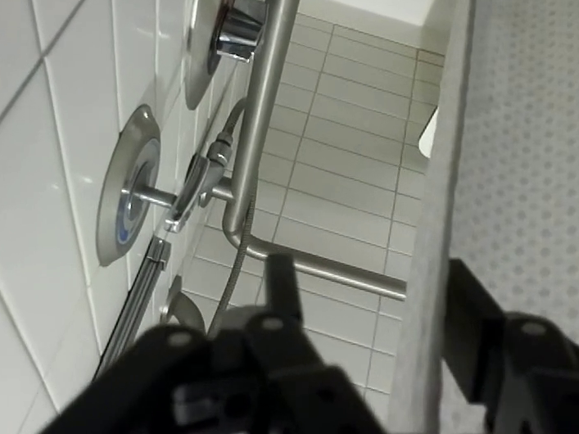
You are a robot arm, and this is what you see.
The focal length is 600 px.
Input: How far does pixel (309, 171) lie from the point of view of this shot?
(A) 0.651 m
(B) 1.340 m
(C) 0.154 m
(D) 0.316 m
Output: (B)
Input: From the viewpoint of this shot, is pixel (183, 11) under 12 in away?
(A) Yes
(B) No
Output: (B)
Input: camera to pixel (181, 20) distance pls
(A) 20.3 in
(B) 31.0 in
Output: (A)
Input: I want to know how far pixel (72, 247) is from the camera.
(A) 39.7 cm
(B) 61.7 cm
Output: (A)
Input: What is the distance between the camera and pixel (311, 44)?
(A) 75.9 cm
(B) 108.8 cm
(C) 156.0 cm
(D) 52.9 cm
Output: (C)
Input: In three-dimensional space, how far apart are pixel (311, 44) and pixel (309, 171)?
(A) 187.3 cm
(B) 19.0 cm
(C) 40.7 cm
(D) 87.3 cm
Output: (C)
